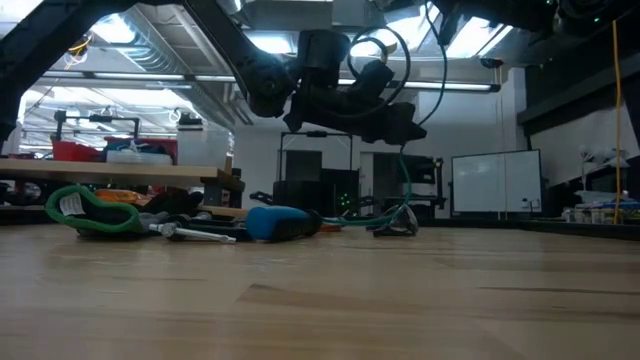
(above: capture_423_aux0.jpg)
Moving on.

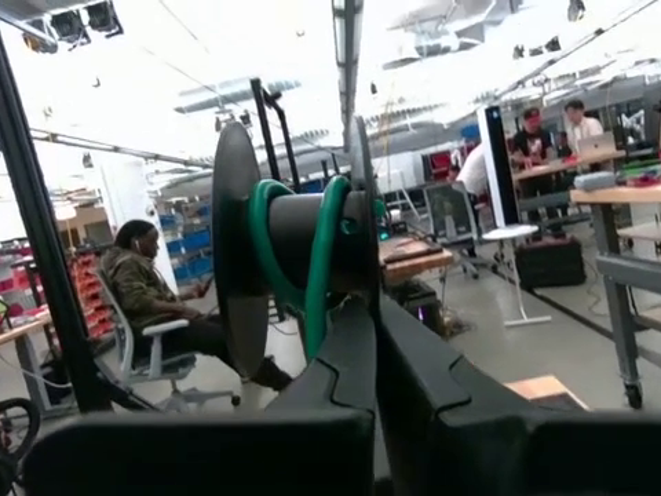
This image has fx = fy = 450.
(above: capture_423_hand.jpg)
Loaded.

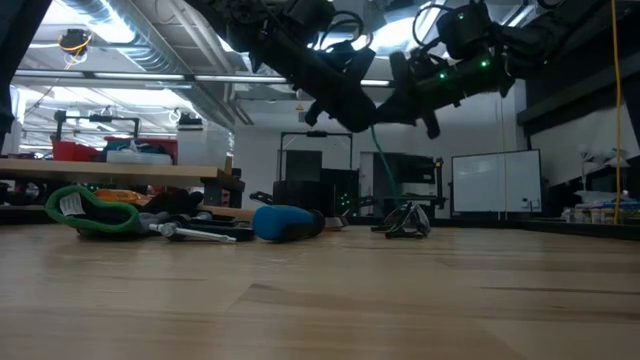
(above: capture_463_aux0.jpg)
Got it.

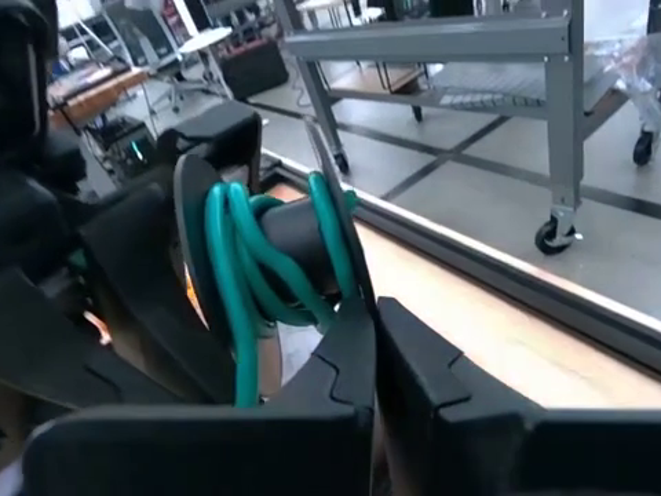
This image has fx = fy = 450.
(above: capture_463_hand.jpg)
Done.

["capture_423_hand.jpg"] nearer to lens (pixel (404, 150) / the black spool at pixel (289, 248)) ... The black spool at pixel (289, 248)
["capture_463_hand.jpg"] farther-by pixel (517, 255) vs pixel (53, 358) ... 5 feet
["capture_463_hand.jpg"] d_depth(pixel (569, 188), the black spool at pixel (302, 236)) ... 4 feet
